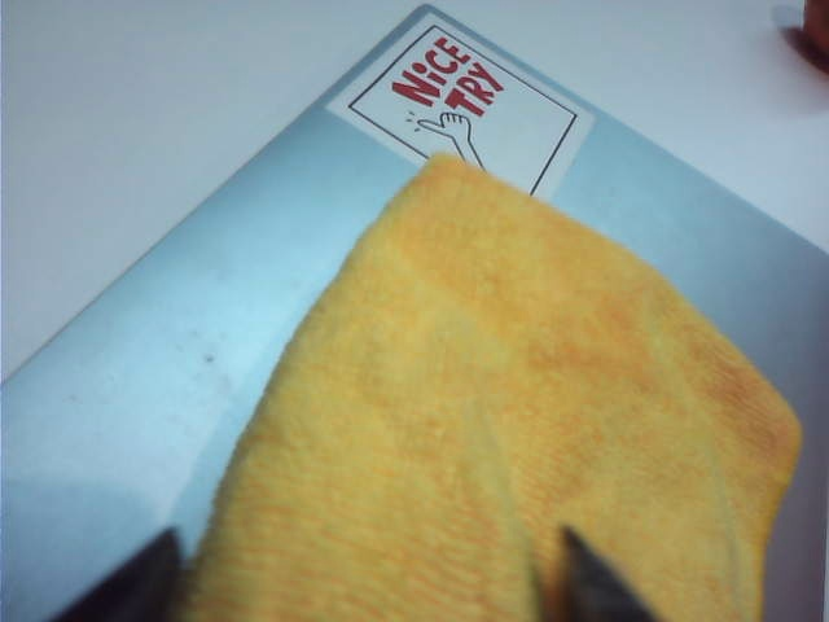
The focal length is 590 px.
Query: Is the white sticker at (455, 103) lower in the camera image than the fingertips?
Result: nope
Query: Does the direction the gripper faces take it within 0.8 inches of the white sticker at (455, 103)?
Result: nope
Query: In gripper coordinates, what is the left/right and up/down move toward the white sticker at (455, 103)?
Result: right by 0.8 inches; up by 1.5 inches
